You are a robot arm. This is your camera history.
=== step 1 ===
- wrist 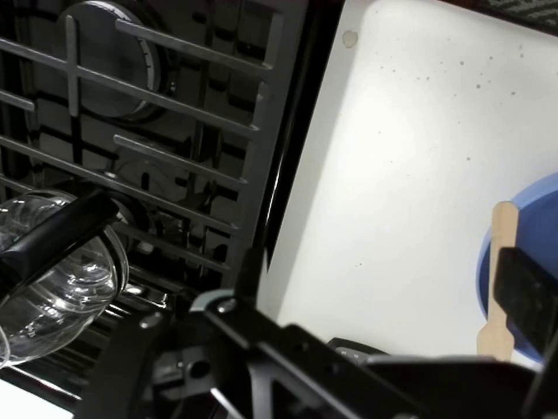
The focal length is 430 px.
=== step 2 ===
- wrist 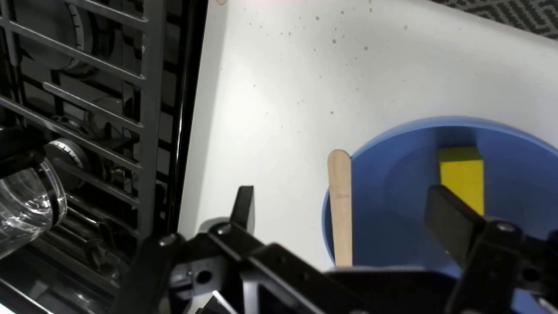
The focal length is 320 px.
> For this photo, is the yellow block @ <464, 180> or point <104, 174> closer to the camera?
The yellow block @ <464, 180>.
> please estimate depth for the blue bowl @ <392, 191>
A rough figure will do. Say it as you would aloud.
Eleven inches.
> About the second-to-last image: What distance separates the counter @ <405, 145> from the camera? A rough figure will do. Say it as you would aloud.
Fourteen inches.
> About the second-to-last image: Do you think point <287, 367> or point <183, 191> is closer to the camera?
Point <287, 367>.
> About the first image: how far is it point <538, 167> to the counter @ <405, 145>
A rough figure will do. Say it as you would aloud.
Four inches.
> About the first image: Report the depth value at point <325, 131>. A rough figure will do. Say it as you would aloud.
Fifteen inches.
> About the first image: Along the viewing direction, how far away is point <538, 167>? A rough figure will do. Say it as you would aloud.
Thirteen inches.
